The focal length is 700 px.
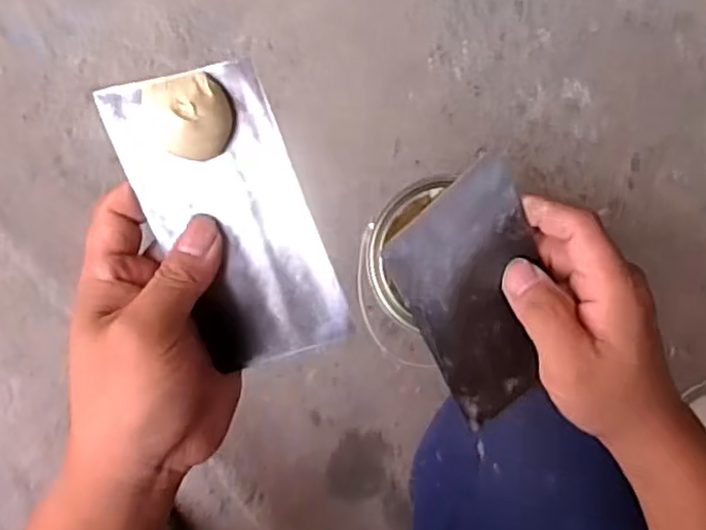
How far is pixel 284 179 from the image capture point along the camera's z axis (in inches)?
12.15

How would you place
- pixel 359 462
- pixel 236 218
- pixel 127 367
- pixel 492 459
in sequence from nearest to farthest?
pixel 127 367 → pixel 236 218 → pixel 492 459 → pixel 359 462

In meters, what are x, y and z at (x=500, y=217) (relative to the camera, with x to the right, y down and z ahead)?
(0.070, -0.023, 0.333)

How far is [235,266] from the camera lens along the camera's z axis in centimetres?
32.4

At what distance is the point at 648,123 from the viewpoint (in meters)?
0.833

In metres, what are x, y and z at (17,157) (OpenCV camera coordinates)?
(-0.406, -0.130, 0.869)

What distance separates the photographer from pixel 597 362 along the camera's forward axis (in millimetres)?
321

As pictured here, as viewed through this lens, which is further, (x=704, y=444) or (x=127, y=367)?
(x=704, y=444)

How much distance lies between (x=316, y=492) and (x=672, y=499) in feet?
1.720

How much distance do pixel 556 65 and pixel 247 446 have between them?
0.587m

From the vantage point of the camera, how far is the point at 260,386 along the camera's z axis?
2.748 feet

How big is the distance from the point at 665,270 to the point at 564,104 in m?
0.234

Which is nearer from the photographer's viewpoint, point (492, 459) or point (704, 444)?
point (704, 444)

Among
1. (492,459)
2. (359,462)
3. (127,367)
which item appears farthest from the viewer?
(359,462)

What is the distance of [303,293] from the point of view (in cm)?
31.8

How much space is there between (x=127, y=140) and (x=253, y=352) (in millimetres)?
113

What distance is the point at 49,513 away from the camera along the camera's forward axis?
298 millimetres

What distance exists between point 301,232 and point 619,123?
0.645 metres

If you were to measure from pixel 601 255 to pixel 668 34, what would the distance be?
65.3cm

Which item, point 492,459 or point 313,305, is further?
point 492,459

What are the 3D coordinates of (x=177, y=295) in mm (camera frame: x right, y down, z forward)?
(-74, 13, 301)

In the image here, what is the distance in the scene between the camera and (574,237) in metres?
0.325

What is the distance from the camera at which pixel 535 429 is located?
48.3 centimetres
